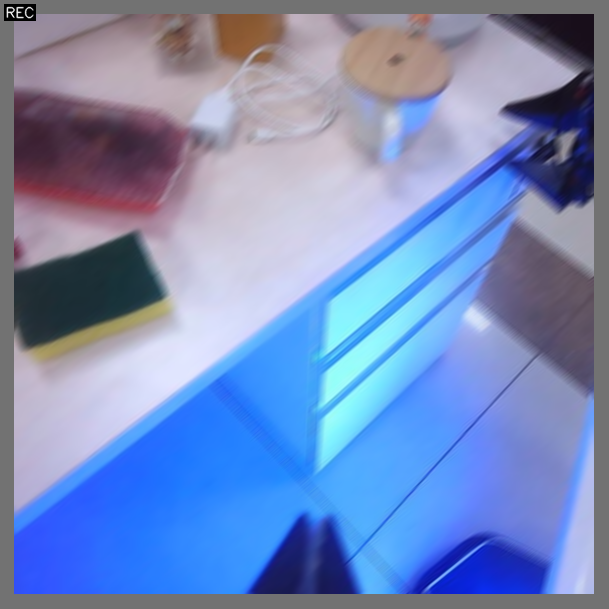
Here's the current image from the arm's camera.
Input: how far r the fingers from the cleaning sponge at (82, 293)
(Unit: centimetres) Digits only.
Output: 37.8
